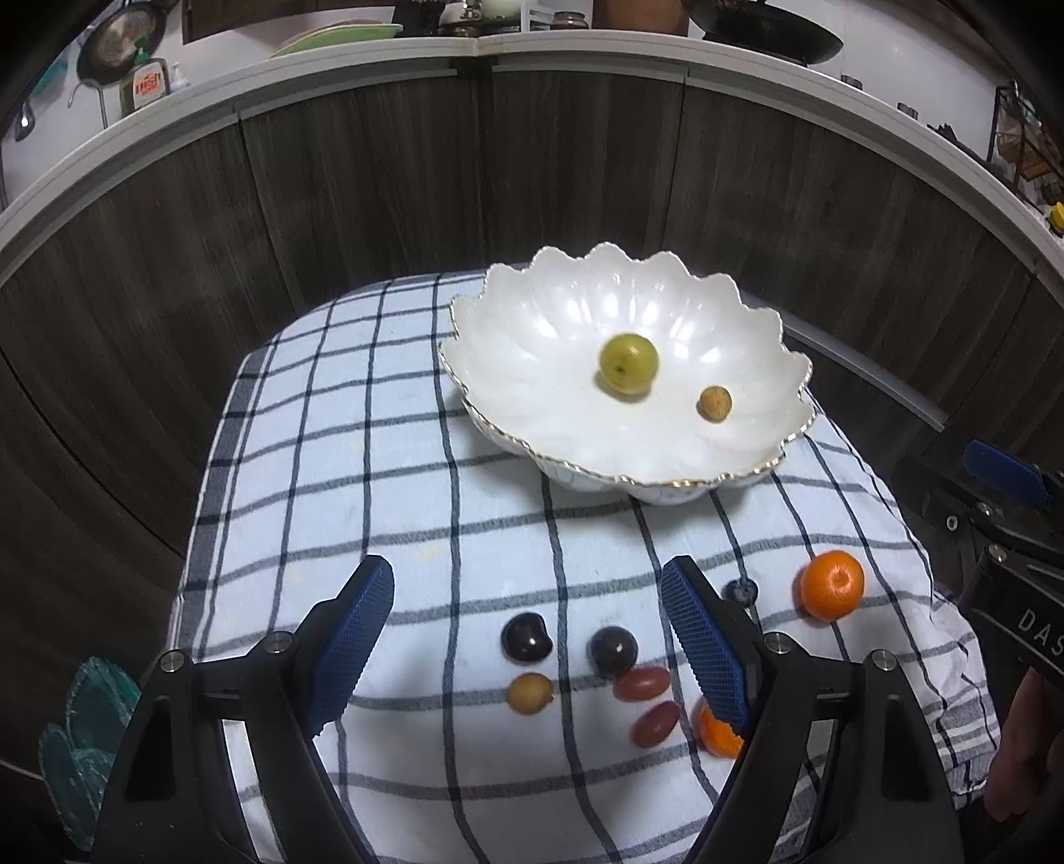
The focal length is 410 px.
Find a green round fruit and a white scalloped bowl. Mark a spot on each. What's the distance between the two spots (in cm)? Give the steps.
Green round fruit: pixel (627, 364), depth ≈ 29.2 cm
White scalloped bowl: pixel (532, 346), depth ≈ 35.7 cm
Offset across the image ≈ 7.5 cm
Depth offset = 35.7 − 29.2 = 6.5 cm
Distance = √(offset across the image² + depth offset²) = √(7.5² + 6.5²) = 9.9 cm
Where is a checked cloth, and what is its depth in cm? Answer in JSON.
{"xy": [373, 479], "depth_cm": 27.7}
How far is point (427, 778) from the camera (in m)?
0.16
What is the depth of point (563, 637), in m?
0.21
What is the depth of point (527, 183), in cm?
63.6
